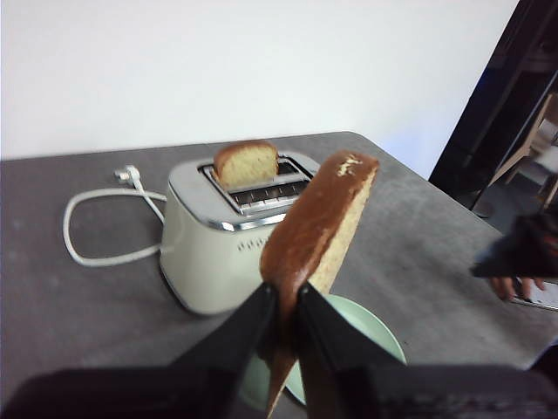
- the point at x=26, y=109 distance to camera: 28.1 inches
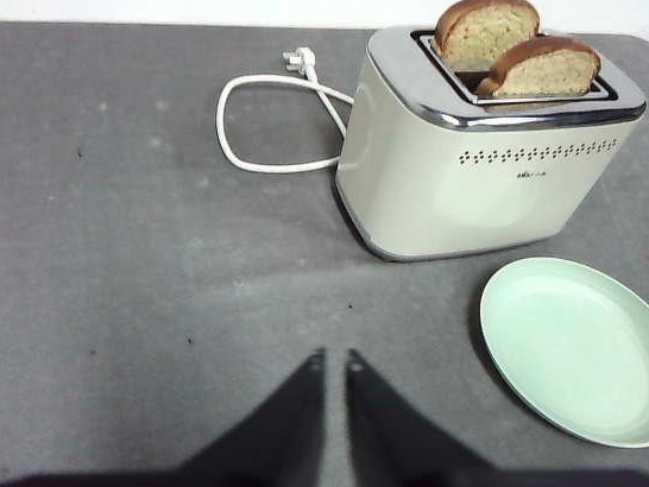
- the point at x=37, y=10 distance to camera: 28.3 inches
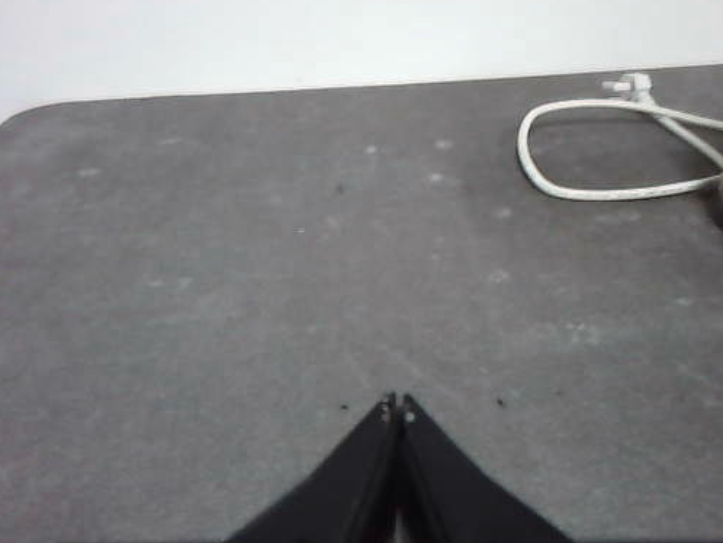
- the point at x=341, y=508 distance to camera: 3.4 inches
